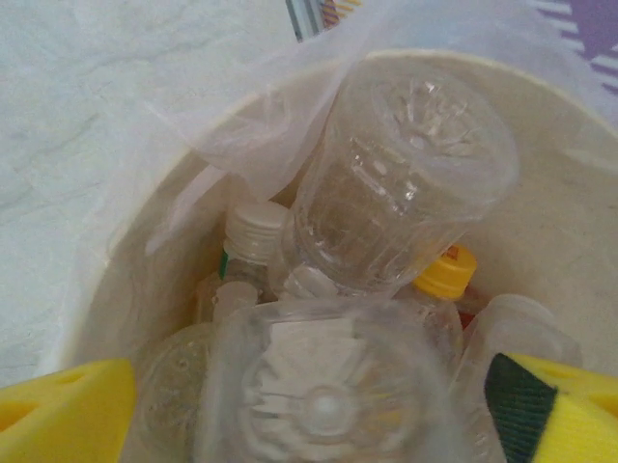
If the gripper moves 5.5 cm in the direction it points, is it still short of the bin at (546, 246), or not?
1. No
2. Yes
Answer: 2. Yes
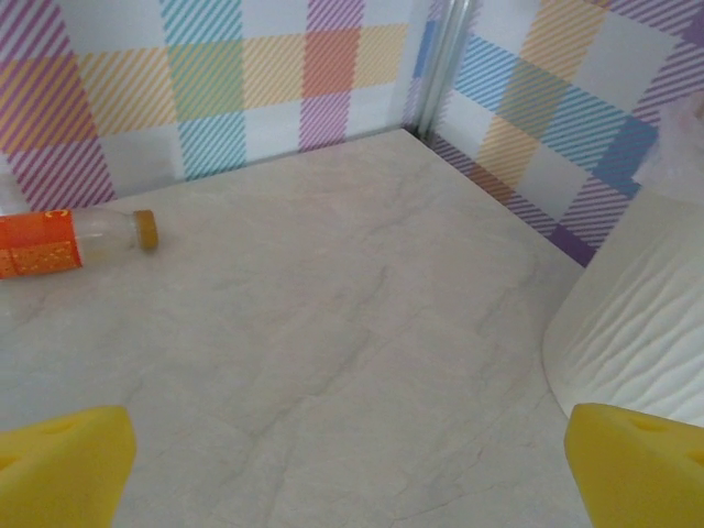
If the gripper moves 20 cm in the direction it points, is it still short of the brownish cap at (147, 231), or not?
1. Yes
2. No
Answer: 1. Yes
